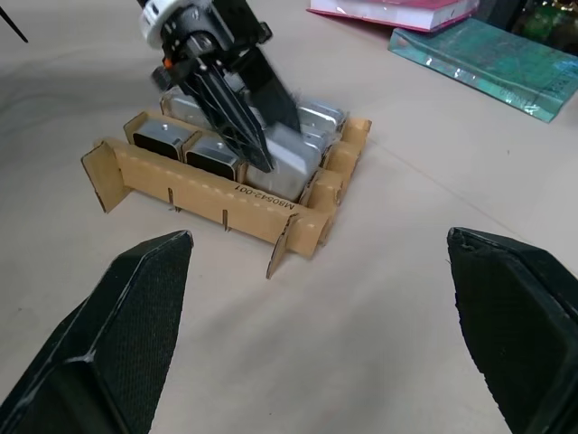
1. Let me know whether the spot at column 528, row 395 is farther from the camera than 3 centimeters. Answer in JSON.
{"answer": true}
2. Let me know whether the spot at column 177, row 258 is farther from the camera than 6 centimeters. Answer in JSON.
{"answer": true}
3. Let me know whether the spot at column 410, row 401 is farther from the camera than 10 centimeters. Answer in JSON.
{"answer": true}
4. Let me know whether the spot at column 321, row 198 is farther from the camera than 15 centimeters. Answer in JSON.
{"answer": true}
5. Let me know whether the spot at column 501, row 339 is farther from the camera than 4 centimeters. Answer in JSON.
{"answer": true}
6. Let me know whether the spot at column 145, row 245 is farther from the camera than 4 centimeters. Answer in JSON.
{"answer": true}
